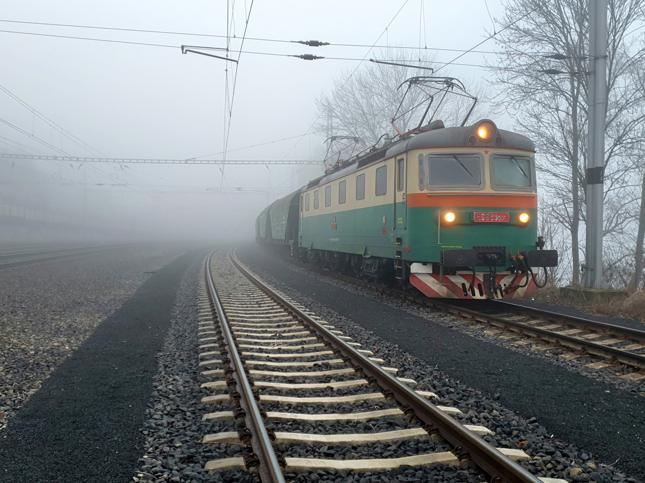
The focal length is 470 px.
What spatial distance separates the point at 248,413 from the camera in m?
3.57

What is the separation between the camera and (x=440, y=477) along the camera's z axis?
2.75 meters

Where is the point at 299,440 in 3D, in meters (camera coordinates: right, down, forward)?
(-0.16, 1.34, 3.16)

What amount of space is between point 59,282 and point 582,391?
42.0 feet

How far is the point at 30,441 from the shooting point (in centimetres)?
320

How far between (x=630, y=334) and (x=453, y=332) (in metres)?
2.21

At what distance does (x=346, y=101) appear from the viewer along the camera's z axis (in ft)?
88.1

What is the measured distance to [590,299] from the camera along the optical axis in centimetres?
887

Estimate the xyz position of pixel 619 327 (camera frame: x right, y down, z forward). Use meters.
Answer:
(3.94, 1.14, 6.24)

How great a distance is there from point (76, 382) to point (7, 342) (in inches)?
93.2

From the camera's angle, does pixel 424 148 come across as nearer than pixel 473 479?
No

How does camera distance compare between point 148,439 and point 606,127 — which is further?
point 606,127

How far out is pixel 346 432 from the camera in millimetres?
3408

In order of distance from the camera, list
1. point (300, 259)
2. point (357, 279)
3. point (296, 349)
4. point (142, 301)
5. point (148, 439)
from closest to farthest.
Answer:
point (148, 439)
point (296, 349)
point (142, 301)
point (357, 279)
point (300, 259)

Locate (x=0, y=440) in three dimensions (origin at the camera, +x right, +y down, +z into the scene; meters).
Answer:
(-2.20, 1.36, 3.21)

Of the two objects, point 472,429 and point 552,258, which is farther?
point 552,258

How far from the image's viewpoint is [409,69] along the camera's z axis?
82.4ft

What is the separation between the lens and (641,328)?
22.6 feet

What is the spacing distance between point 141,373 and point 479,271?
19.1ft

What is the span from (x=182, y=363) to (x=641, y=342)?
18.4 feet

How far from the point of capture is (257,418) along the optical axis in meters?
3.31

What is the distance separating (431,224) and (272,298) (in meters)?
3.77

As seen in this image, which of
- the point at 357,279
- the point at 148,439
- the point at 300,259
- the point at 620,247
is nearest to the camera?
the point at 148,439
